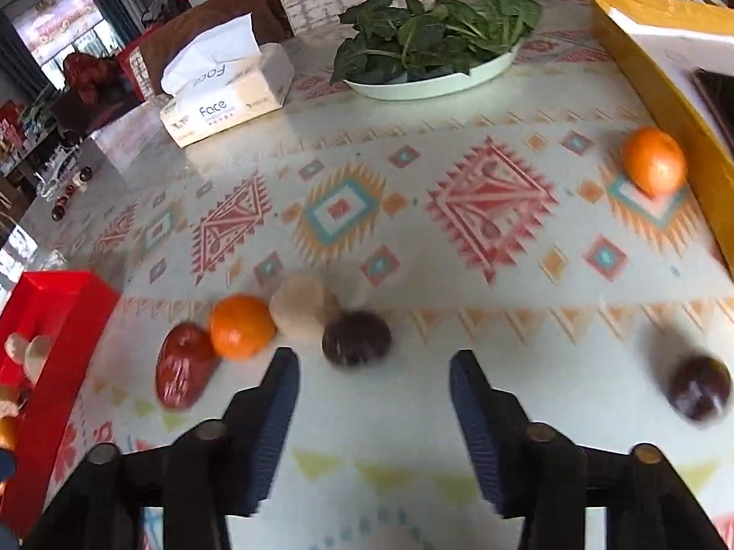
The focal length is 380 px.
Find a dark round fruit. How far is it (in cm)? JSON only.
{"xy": [354, 338], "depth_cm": 15.2}
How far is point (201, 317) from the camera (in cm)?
21.9
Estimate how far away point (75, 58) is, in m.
2.384
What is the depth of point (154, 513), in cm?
14.3
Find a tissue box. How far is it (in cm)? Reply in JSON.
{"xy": [196, 114], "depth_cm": 36.3}
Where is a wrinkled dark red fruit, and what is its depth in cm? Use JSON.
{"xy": [189, 360], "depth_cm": 16.9}
